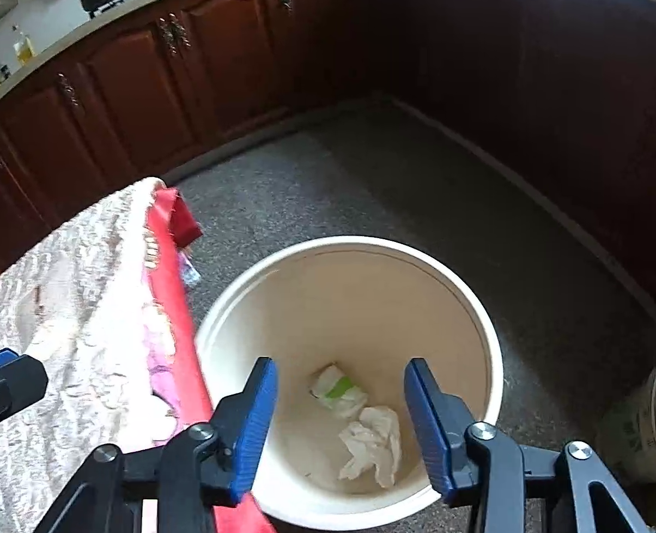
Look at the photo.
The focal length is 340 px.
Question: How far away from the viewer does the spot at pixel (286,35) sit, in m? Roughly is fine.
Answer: 1.01 metres

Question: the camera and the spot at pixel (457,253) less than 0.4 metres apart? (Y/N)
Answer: N

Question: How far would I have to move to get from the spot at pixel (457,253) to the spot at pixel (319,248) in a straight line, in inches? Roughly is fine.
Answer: 24 inches

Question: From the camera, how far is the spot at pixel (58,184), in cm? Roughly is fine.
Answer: 92 centimetres

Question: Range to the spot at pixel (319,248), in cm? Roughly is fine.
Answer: 34 centimetres

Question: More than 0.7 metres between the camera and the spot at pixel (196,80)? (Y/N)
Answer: Y

